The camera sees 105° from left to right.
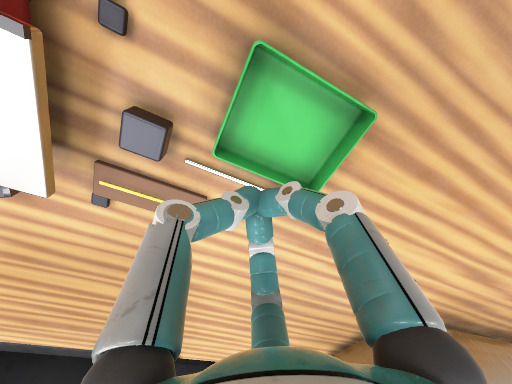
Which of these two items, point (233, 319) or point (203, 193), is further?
point (233, 319)

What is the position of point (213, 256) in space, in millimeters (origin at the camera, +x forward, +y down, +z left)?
(405, 134, 88)

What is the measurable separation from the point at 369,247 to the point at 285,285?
47.2cm

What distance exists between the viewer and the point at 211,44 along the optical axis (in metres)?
0.21

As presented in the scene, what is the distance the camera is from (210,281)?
454 mm

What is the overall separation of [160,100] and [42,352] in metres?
1.77

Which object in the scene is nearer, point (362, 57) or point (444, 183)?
point (362, 57)

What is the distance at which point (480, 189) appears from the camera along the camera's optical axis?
34.0 cm

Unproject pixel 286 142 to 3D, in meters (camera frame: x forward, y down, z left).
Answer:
(0.271, -0.069, -0.042)

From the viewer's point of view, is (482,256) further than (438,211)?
Yes

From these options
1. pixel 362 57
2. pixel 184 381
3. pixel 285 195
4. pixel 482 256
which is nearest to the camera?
pixel 184 381

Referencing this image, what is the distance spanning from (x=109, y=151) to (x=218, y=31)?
20.7 cm

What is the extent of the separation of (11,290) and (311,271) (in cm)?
67.4

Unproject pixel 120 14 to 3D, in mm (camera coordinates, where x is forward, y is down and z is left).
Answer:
(185, -168, 128)

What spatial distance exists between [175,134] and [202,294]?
40.0 cm

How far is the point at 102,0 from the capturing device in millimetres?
179

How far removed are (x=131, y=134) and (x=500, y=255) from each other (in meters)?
0.78

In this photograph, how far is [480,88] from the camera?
0.812 ft

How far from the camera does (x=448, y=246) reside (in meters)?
0.43

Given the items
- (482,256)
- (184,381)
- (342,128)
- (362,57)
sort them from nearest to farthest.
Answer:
(184,381), (362,57), (342,128), (482,256)

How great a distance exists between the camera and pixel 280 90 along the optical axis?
0.769 ft

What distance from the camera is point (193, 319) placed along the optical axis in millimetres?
555

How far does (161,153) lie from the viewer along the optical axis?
0.24m
